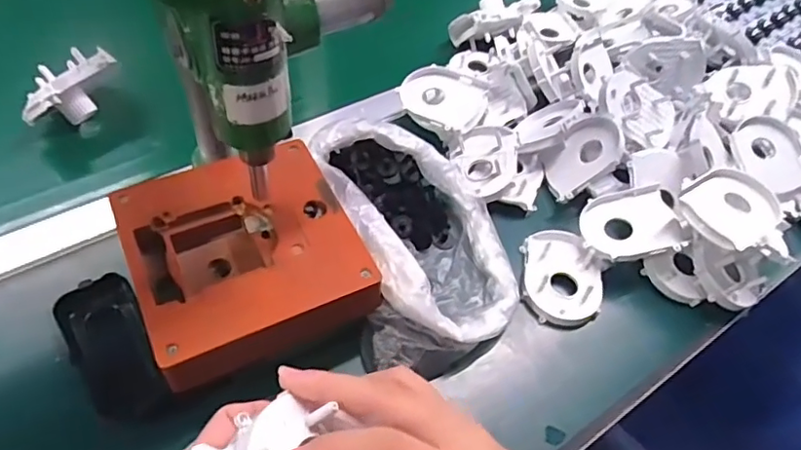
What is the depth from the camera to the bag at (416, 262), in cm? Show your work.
Opposite edges: (383, 120), (454, 352)
True size across the view ~ 20.2 cm
Size in the image = sqrt((454 - 383)**2 + (352 - 120)**2) = 243 px
Focal length ~ 570 px
Depth = focal length * true size / size in the image = 570 * 20.2 / 243 = 47.4 cm
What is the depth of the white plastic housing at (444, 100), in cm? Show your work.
Opposite edges: (400, 99), (487, 99)
True size across the view ~ 8.8 cm
Size in the image = 487 - 400 = 87 px
Depth = focal length * true size / size in the image = 570 * 8.8 / 87 = 57.7 cm
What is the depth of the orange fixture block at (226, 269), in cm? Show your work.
Opposite edges: (137, 302), (356, 229)
True size across the view ~ 16.7 cm
Size in the image = sqrt((356 - 137)**2 + (302 - 229)**2) = 231 px
Depth = focal length * true size / size in the image = 570 * 16.7 / 231 = 41.2 cm
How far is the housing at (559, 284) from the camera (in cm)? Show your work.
Opposite edges: (562, 230), (562, 327)
True size across the view ~ 8.2 cm
Size in the image = 327 - 230 = 97 px
Depth = focal length * true size / size in the image = 570 * 8.2 / 97 = 48.2 cm
